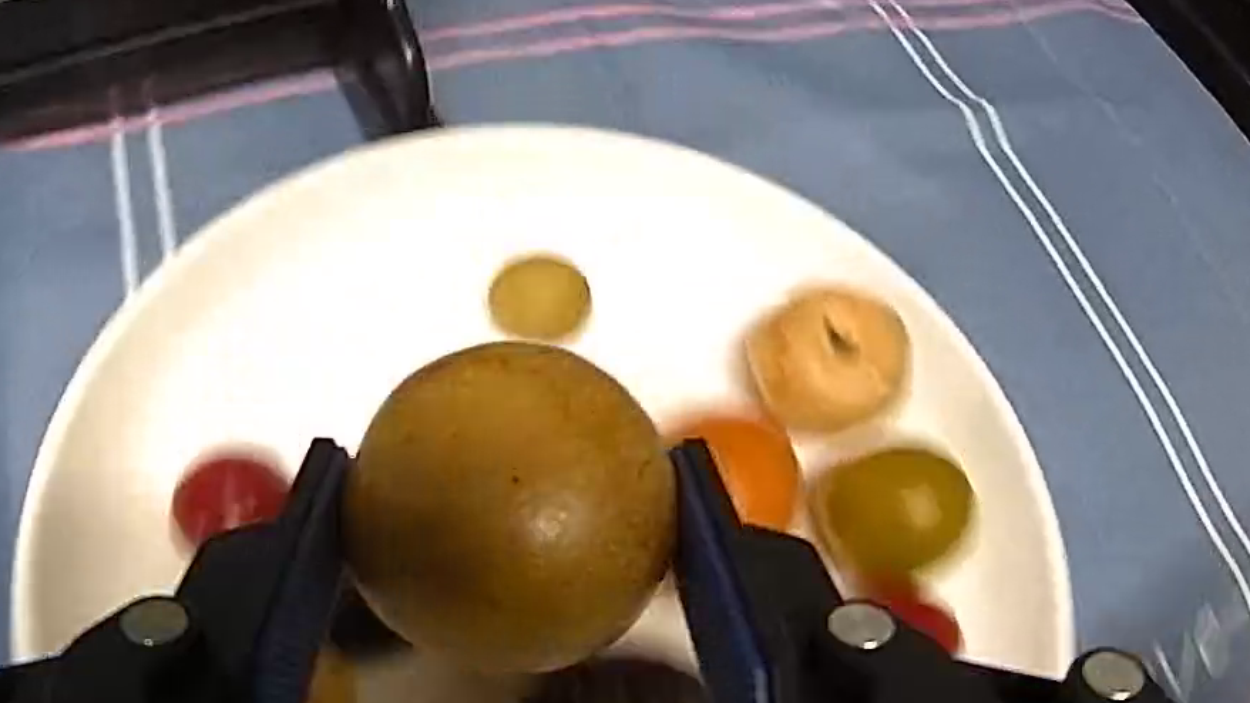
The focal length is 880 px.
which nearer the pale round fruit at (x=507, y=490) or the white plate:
the pale round fruit
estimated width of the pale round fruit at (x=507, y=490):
4.3 cm
